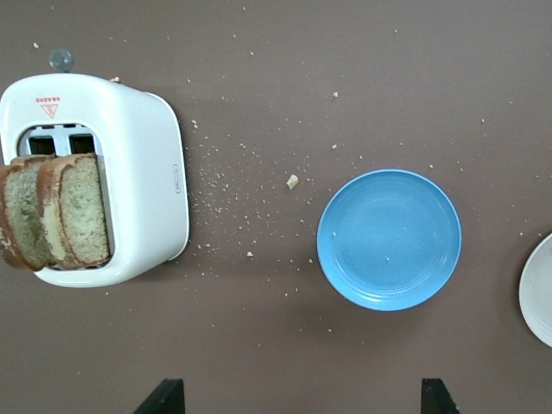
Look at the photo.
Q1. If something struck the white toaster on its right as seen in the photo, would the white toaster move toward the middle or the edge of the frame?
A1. The edge

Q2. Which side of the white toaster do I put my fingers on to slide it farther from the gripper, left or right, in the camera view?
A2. Right

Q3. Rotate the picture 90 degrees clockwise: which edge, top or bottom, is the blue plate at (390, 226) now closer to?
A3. Bottom

